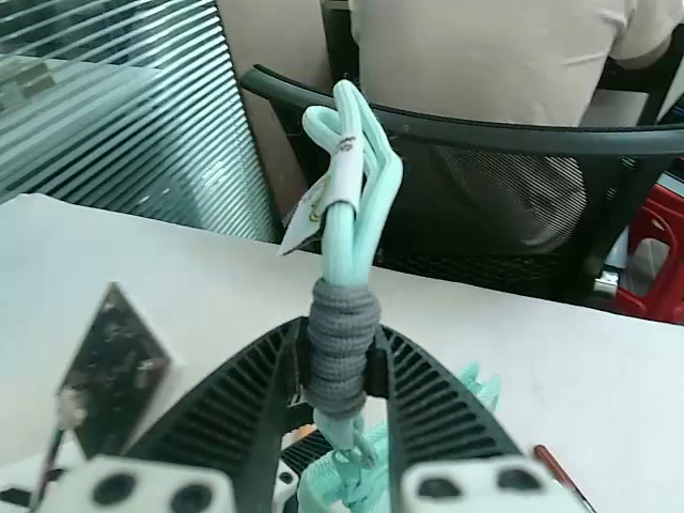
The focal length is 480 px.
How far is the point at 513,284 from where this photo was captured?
29.58 inches

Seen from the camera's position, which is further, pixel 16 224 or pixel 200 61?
pixel 200 61

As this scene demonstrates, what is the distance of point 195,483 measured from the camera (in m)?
0.075

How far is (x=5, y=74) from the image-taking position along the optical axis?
0.721 meters

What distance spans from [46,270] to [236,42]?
68.7cm

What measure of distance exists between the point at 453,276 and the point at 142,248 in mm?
451

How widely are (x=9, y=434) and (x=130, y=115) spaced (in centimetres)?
68.2

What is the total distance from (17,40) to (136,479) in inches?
34.63

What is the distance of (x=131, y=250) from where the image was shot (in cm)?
62.6

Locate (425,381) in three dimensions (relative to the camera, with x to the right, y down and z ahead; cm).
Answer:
(1.7, 2.8, 10.9)

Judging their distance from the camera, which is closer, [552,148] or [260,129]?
[552,148]

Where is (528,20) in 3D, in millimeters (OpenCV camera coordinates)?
(199, -267, 547)

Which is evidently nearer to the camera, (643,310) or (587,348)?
(587,348)

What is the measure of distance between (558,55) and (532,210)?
19.2 cm

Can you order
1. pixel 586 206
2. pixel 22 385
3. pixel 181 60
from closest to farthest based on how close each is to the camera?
pixel 22 385, pixel 586 206, pixel 181 60

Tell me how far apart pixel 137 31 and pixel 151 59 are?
0.186ft

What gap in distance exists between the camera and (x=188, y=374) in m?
0.482

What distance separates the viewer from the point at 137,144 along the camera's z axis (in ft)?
3.192

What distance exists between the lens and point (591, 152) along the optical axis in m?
0.515

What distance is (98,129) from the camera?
0.888 meters

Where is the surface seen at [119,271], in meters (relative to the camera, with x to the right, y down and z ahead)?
(-0.288, 0.019, 0.596)

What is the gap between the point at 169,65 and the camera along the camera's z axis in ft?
3.289

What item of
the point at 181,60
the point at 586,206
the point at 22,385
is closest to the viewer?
the point at 22,385
